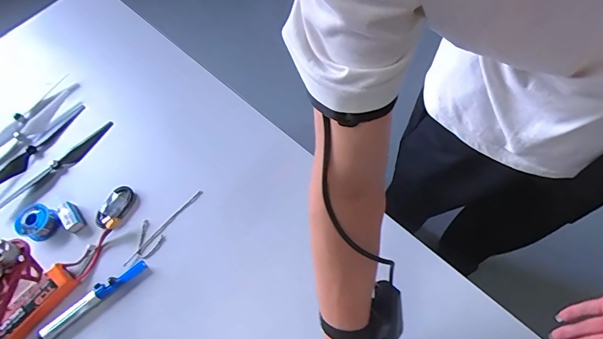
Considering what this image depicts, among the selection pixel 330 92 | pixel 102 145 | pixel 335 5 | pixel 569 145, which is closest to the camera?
pixel 335 5

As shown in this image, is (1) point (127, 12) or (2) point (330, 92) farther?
(1) point (127, 12)

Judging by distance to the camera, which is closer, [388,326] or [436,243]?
[388,326]

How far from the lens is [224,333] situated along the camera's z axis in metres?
0.613

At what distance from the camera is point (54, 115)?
78.6 centimetres

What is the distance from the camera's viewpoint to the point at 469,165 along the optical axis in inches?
22.71

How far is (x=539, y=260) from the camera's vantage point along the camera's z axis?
107.0cm

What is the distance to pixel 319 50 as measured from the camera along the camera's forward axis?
10.25 inches

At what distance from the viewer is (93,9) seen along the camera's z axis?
1038 millimetres

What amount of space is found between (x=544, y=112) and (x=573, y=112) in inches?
1.04

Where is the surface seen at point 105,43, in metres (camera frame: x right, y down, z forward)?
(-0.551, -0.358, 1.134)

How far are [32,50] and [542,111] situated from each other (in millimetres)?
1128

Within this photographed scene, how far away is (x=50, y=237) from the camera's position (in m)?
0.666

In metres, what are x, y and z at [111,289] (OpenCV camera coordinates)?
(-0.280, 0.178, 0.606)

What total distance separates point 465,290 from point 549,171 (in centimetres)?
20.6

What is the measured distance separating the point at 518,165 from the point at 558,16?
0.325 m

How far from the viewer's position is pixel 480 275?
3.699 ft

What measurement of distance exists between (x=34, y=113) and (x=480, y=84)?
0.805 m

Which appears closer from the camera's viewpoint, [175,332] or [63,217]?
[175,332]

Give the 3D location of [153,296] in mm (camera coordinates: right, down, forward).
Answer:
(-220, 190, 607)

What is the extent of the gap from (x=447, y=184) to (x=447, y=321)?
230mm

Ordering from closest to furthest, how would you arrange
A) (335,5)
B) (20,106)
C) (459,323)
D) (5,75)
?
(335,5)
(459,323)
(5,75)
(20,106)

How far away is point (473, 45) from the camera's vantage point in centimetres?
29.5
